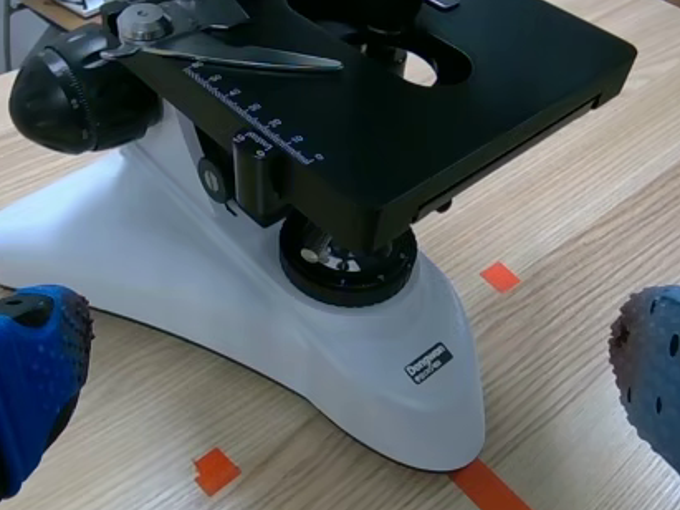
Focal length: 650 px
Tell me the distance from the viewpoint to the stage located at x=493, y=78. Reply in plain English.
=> I'd say 234 millimetres.
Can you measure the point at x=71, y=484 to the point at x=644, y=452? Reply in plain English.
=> It comes to 296 millimetres.
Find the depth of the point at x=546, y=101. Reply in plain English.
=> Maybe 227 millimetres.
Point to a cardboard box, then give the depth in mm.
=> I don't see a cardboard box.
